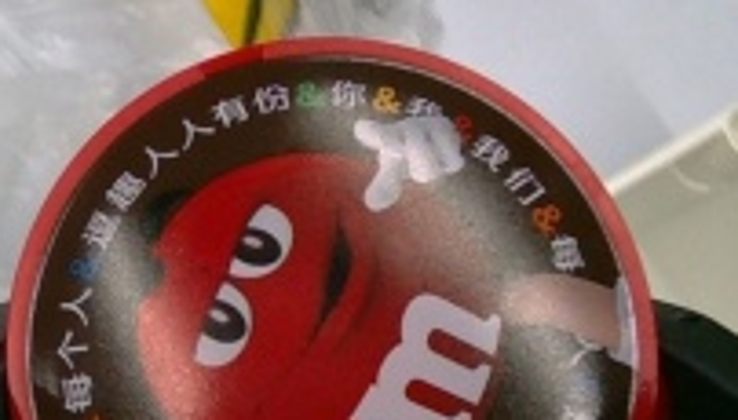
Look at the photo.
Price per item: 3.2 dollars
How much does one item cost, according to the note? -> 3.2 dollars
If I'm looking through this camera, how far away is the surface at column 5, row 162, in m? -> Around 0.27 m
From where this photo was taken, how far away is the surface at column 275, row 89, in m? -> Around 0.08 m
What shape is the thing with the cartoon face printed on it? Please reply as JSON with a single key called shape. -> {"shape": "round"}
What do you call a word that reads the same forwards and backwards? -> It's called a palindrome, like the word "level".
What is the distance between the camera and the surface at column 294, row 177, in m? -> Around 0.08 m
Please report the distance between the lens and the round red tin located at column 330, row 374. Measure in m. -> Around 0.08 m
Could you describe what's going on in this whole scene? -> A round, red-rimmed item fills most of the view, showing a smiling red cartoon candy with white-gloved hands on a dark brown background. Chinese characters and colorful ampersands curve around its edge. Behind it are pale, blurry surfaces, a bit of yellow at the top and dark shapes at the lower sides.
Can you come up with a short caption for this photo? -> A cheeky red candy character
